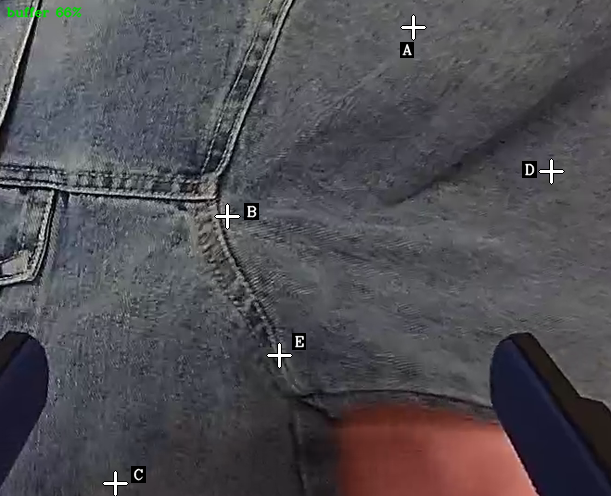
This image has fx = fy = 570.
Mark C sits 8 inches from the camera.
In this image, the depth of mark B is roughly 8 inches.
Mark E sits 8 inches from the camera.
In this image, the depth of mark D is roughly 9 inches.
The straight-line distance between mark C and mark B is 4 inches.
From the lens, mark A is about 9 inches away.
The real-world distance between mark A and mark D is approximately 3 inches.
